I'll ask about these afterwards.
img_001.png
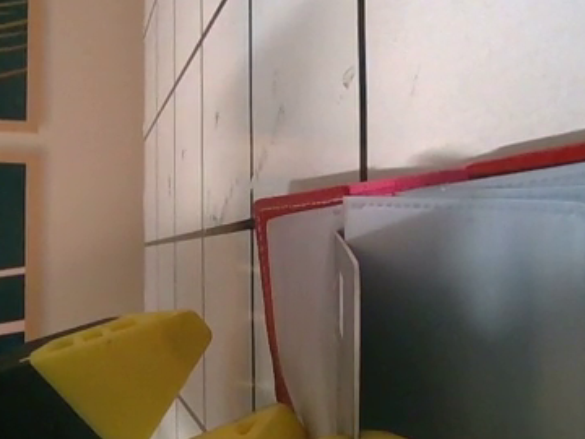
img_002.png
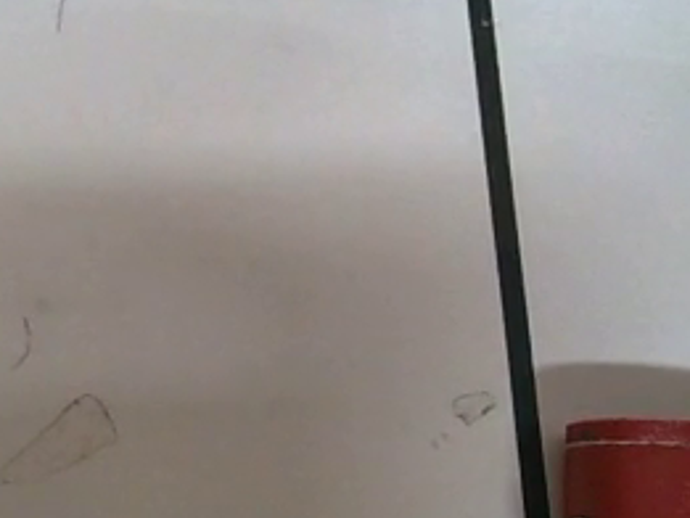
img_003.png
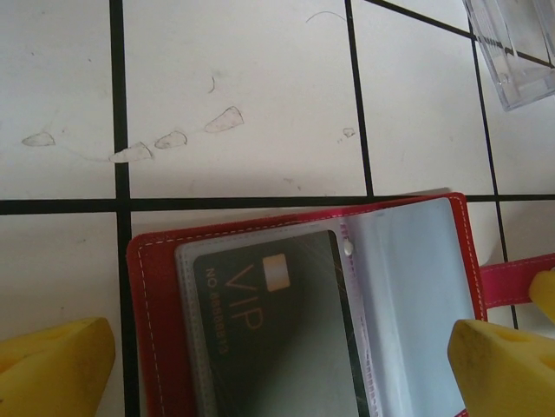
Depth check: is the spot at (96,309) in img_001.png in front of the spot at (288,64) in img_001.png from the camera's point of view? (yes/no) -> no
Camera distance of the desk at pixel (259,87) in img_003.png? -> The desk at pixel (259,87) in img_003.png has a depth from the camera of 13.0 cm.
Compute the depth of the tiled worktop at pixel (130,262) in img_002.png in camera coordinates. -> Seen from the camera, the tiled worktop at pixel (130,262) in img_002.png lies at a depth of 13.4 cm.
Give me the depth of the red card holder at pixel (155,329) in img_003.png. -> The scene depth at the red card holder at pixel (155,329) in img_003.png is 9.5 cm.
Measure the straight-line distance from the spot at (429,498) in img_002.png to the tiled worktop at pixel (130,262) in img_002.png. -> The tiled worktop at pixel (130,262) in img_002.png lies at a distance from the spot at (429,498) in img_002.png of about 5.1 cm.
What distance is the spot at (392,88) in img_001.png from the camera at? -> The camera sees the spot at (392,88) in img_001.png at a depth of 13.0 cm.
